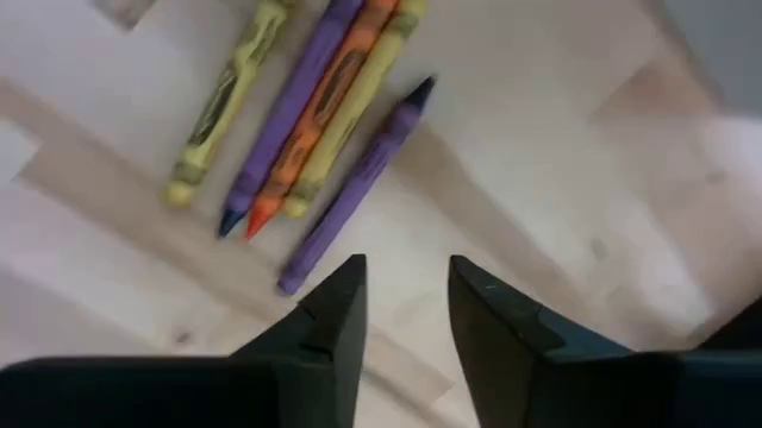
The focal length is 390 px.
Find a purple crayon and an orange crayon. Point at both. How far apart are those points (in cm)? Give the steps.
Purple crayon: pixel (403, 119), depth ≈ 12.9 cm
Orange crayon: pixel (274, 197), depth ≈ 12.7 cm
Offset in the image plane ≈ 5.0 cm
Depth offset = 12.9 - 12.7 = 0.2 cm
Distance = √(offset in the image plane² + depth offset²) = √(5.0² + 0.2²) = 5.0 cm
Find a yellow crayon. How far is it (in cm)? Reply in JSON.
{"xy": [239, 75], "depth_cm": 11.5}
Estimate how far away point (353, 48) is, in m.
0.117
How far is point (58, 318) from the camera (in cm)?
13.7
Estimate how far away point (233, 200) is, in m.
0.128
